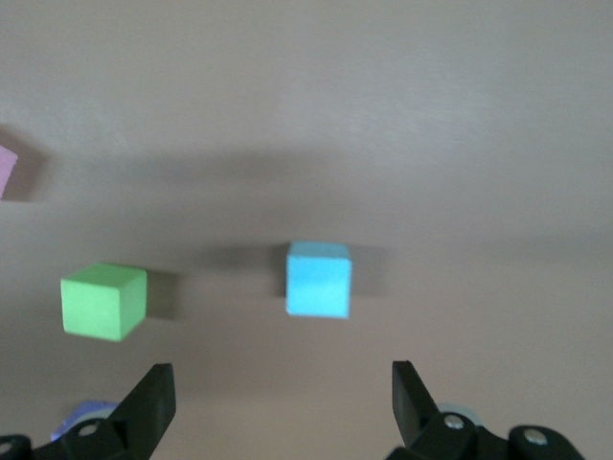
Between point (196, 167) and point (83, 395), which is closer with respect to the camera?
point (196, 167)

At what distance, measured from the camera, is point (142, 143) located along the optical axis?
0.395 meters

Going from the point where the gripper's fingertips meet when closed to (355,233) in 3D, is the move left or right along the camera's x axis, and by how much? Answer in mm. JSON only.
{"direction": "right", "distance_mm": 62}

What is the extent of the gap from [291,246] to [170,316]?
175 mm

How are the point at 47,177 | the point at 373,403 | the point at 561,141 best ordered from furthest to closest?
the point at 373,403
the point at 47,177
the point at 561,141

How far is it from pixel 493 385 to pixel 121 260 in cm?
46.4

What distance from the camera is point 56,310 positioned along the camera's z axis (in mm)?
446

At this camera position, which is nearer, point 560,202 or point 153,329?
point 560,202

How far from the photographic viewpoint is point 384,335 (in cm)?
43.1

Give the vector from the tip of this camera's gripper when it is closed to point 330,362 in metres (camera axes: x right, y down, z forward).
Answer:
(0.037, 0.097, 0.279)

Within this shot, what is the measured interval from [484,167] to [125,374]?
485 mm

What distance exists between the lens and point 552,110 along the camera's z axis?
36.7cm

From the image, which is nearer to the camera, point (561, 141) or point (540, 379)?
point (561, 141)

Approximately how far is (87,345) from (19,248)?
0.139m

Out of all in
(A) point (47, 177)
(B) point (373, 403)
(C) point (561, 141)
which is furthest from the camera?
(B) point (373, 403)

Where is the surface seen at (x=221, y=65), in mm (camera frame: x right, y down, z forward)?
(-88, -168, 373)

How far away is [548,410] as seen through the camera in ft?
1.455

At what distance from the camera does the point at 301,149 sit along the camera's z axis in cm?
38.8

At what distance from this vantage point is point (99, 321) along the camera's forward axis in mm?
378

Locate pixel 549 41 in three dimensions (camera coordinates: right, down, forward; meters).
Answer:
(0.231, -0.183, 0.353)

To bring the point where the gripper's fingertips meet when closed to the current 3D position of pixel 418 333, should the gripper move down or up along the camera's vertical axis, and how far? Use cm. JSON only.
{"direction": "down", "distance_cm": 5.9}

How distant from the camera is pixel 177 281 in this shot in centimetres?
42.8

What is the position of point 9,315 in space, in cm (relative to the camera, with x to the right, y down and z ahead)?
(-36.7, 10.3, 45.0)

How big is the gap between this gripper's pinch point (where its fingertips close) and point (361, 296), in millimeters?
268

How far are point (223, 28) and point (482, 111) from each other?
271 mm

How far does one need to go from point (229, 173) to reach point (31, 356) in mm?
349

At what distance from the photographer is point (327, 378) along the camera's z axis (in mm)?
448
